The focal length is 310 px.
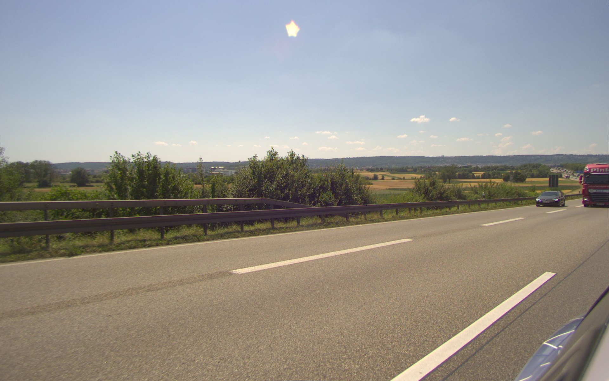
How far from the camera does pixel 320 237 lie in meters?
9.83

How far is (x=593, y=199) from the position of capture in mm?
28381

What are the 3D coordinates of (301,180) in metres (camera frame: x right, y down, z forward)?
(0.05, -0.33, 17.17)

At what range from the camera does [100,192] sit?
1206 centimetres

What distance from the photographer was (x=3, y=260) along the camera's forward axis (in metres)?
6.50

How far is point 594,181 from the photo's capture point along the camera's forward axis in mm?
28384

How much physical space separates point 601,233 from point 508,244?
5.15 meters

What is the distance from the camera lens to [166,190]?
12.9 meters

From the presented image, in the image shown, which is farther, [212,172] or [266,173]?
[266,173]

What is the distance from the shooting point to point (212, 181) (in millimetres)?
13359

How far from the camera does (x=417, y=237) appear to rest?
981 centimetres

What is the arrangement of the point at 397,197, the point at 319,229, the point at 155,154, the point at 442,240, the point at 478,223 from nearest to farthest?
the point at 442,240 → the point at 319,229 → the point at 155,154 → the point at 478,223 → the point at 397,197

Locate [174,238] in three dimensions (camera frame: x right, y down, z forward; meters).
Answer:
(-3.53, 1.40, 8.84)

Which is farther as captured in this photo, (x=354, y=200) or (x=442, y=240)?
(x=354, y=200)

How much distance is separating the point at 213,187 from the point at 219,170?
3.28m

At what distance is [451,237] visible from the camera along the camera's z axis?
985cm

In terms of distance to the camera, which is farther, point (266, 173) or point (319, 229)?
point (266, 173)

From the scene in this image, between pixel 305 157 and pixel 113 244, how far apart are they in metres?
12.3

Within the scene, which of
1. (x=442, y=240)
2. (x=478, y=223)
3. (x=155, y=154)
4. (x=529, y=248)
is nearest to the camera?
(x=529, y=248)

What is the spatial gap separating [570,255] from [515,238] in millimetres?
2359

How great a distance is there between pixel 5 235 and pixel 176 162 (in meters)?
6.97

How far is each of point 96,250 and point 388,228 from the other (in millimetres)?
9546

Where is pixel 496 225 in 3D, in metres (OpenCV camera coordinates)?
(8.07, 1.54, 12.98)
